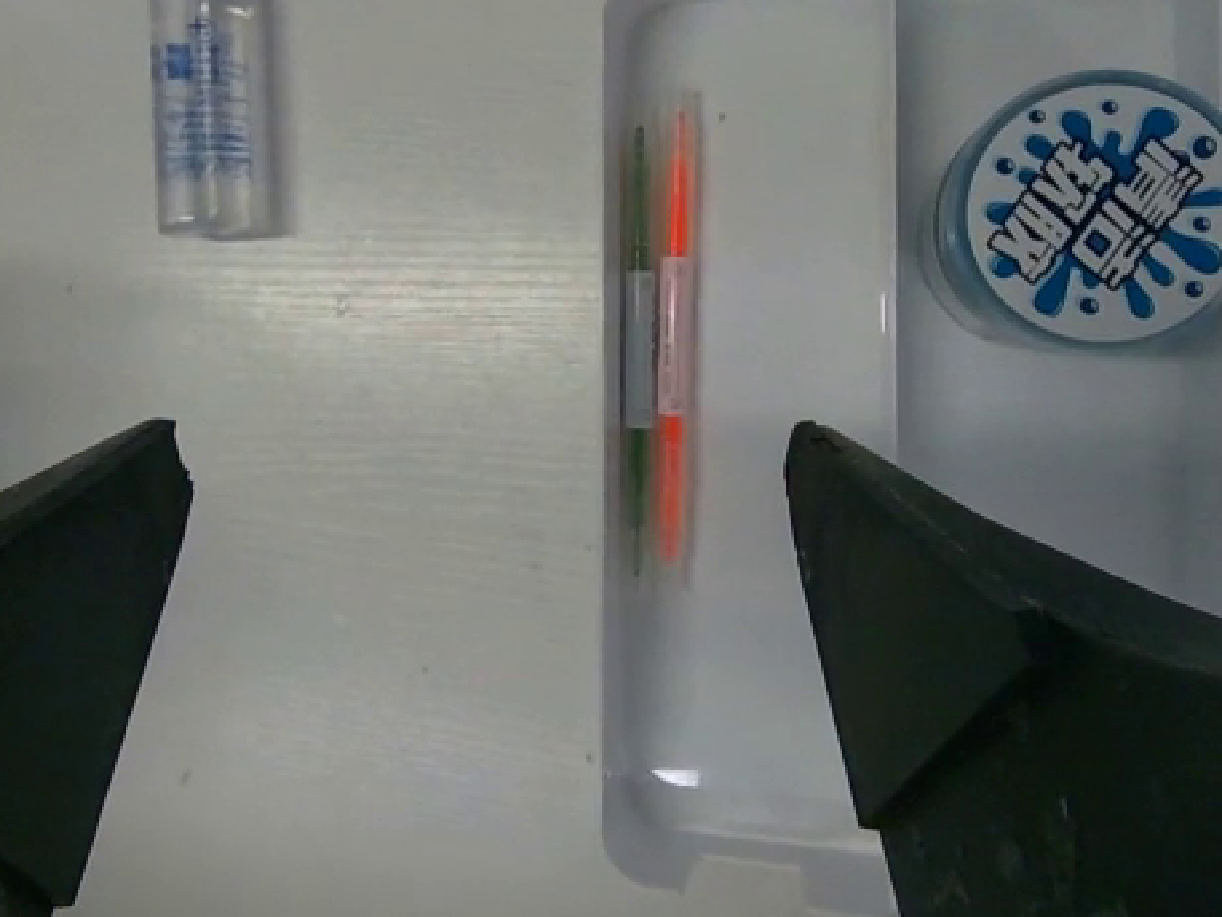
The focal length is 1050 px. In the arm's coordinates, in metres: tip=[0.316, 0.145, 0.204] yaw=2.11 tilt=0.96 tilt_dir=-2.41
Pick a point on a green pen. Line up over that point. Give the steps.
Green pen: at (640, 266)
Spot straight below the gripper: (667, 408)
Error right in the picture ~ -0.009 m
Error up in the picture ~ 0.044 m
Picture right, in the arm's axes = (cos(yaw), sin(yaw)) = (cos(2.11), sin(2.11)) = (-0.513, 0.858)
Picture up, in the arm's axes = (-sin(yaw), cos(yaw)) = (-0.858, -0.513)
Move = error right * picture right + error up * picture up = -0.009 * (-0.513, 0.858) + 0.044 * (-0.858, -0.513) = (-0.033, -0.030) m
Goal = tip + move = (0.316, 0.145) + (-0.033, -0.030) = (0.283, 0.115) m
Length of the move = sqrt((-0.033)**2 + (-0.030)**2) = 0.045 m
Lined up before the move (within 0.02 m)? 0.045 >= 0.02, so no
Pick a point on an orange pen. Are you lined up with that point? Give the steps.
Orange pen: at (680, 180)
Spot straight below the gripper: (667, 408)
Error right in the picture ~ 0.004 m
Error up in the picture ~ 0.070 m
Picture right, in the arm's axes = (cos(yaw), sin(yaw)) = (cos(2.11), sin(2.11)) = (-0.513, 0.858)
Picture up, in the arm's axes = (-sin(yaw), cos(yaw)) = (-0.858, -0.513)
Move = error right * picture right + error up * picture up = 0.004 * (-0.513, 0.858) + 0.070 * (-0.858, -0.513) = (-0.062, -0.032) m
Goal = tip + move = (0.316, 0.145) + (-0.062, -0.032) = (0.254, 0.113) m
Length of the move = sqrt((-0.062)**2 + (-0.032)**2) = 0.070 m
Lined up (within 0.02 m)? 0.070 >= 0.02, so no
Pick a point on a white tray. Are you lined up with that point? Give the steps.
White tray: at (1191, 469)
Spot straight below the gripper: (667, 408)
Error right in the picture ~ 0.144 m
Error up in the picture ~ -0.016 m
Picture right, in the arm's axes = (cos(yaw), sin(yaw)) = (cos(2.11), sin(2.11)) = (-0.513, 0.858)
Picture up, in the arm's axes = (-sin(yaw), cos(yaw)) = (-0.858, -0.513)
Move = error right * picture right + error up * picture up = 0.144 * (-0.513, 0.858) + (-0.016) * (-0.858, -0.513) = (-0.060, 0.132) m
Goal = tip + move = (0.316, 0.145) + (-0.060, 0.132) = (0.256, 0.277) m
Length of the move = sqrt((-0.060)**2 + 0.132**2) = 0.145 m
Lined up (within 0.02 m)? 0.145 >= 0.02, so no
